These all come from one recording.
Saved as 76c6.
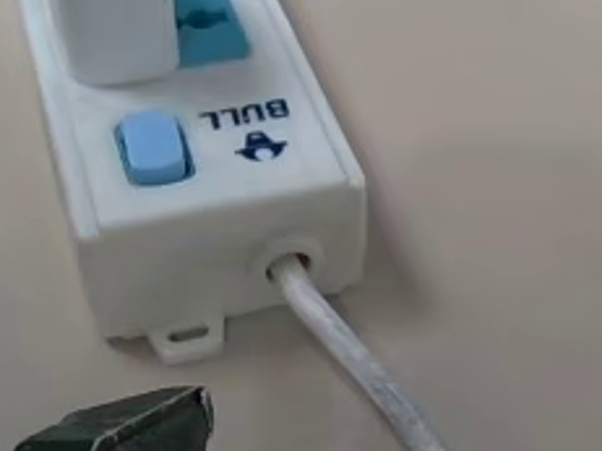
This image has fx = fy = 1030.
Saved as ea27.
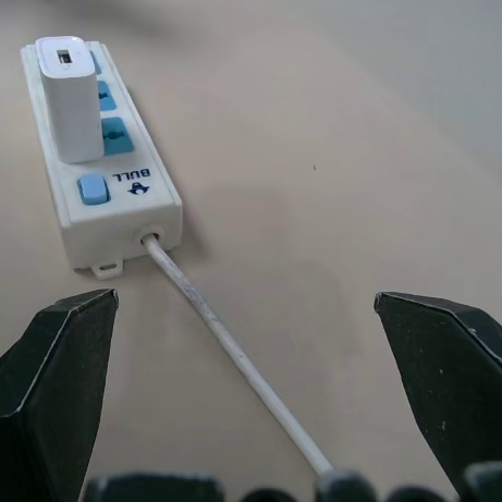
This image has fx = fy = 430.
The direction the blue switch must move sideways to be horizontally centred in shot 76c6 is right.
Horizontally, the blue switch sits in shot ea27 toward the left.
